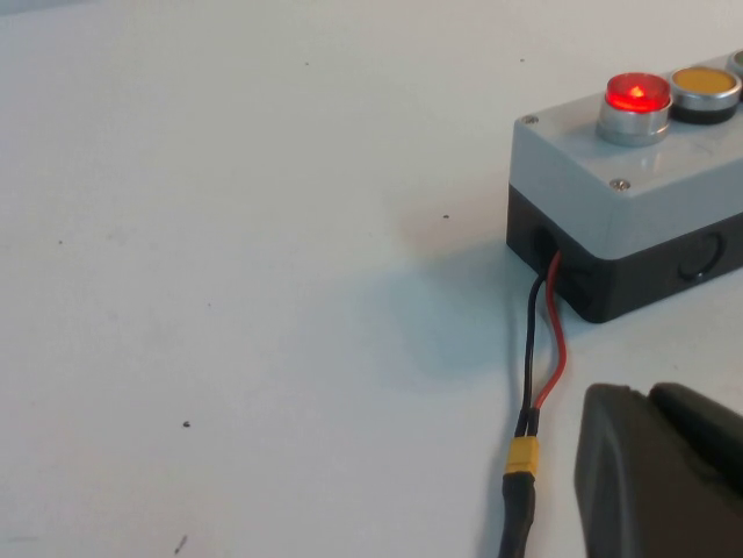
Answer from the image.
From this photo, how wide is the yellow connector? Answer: Somewhere near 10 millimeters.
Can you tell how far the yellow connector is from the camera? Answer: Somewhere near 247 millimeters.
